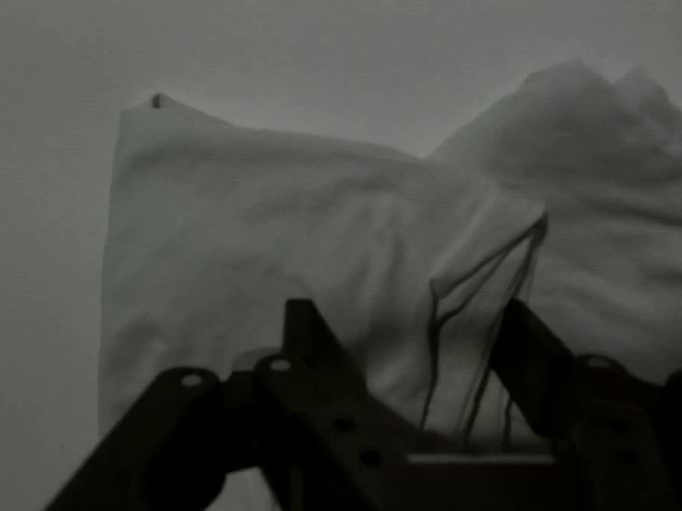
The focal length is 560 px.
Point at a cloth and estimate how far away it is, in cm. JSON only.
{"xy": [264, 217], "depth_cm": 18.4}
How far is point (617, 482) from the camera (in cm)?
8.0
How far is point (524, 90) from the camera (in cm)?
15.3
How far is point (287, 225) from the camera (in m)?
0.181
